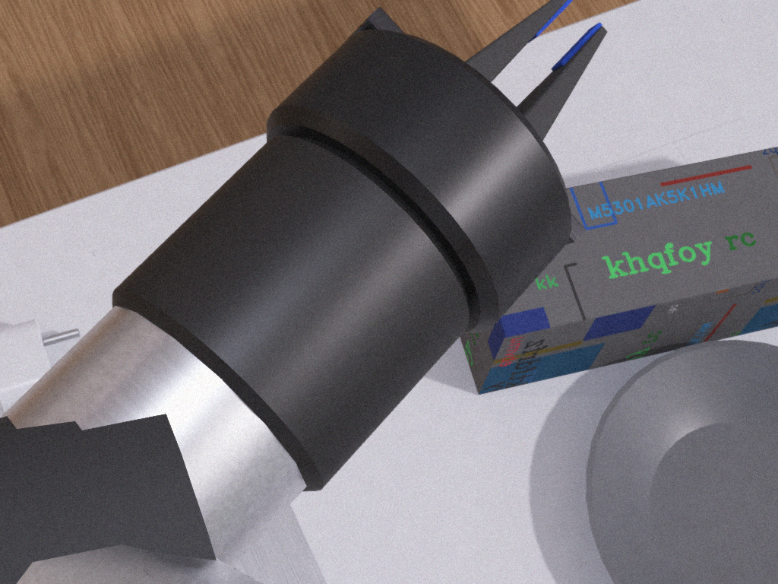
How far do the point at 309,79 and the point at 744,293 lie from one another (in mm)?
344

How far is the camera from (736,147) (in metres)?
0.744

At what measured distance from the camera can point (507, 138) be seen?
334 mm

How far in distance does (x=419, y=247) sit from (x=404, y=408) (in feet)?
1.099

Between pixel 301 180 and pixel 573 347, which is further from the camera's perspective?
pixel 573 347

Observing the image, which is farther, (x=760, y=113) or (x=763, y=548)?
(x=760, y=113)

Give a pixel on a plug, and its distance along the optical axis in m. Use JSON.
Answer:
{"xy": [24, 358], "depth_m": 0.621}

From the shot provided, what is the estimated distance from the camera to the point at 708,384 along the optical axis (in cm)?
66.4

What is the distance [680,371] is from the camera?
0.659 metres

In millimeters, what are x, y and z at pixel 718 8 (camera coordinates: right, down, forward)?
(196, -168, 786)

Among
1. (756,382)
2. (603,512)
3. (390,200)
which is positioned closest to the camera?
(390,200)

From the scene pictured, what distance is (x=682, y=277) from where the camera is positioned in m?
0.620

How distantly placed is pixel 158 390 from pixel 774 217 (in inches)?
16.26

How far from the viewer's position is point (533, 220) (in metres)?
0.342

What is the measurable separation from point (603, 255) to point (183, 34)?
1200 millimetres

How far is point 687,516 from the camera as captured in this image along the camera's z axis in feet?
2.110

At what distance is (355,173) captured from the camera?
12.95 inches

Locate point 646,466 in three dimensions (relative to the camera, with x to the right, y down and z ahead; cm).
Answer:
(12.6, 8.6, 64.9)
